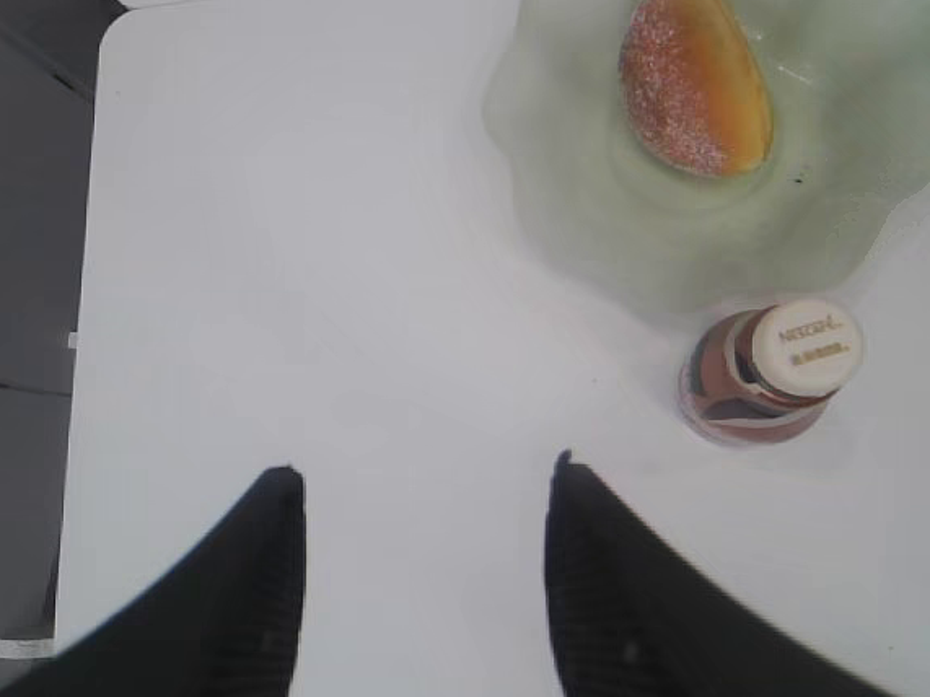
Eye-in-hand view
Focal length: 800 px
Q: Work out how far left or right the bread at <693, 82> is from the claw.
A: right: 134 mm
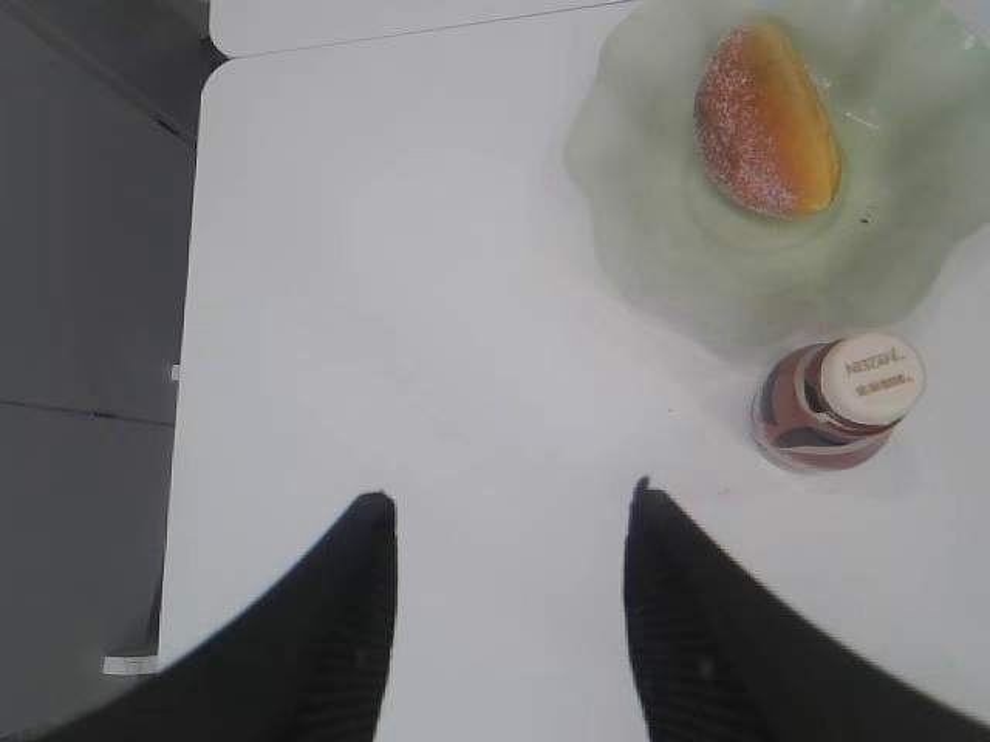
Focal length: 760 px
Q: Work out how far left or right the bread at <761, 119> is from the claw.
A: right: 132 mm
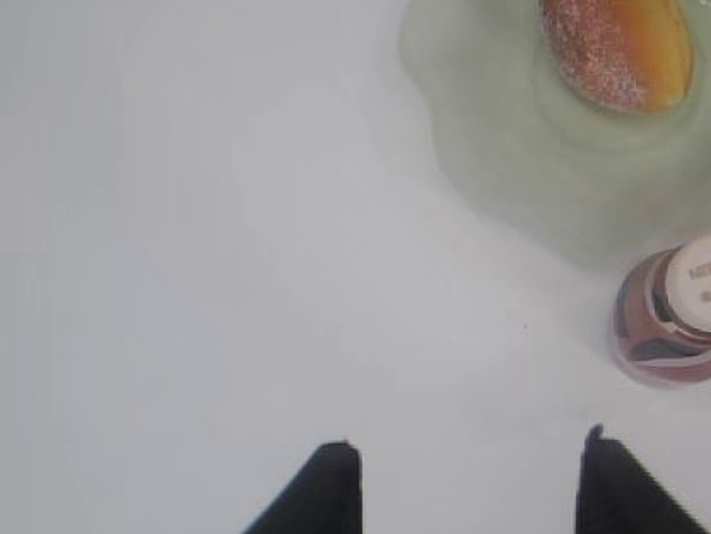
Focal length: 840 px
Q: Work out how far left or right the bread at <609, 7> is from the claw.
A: right: 70 mm
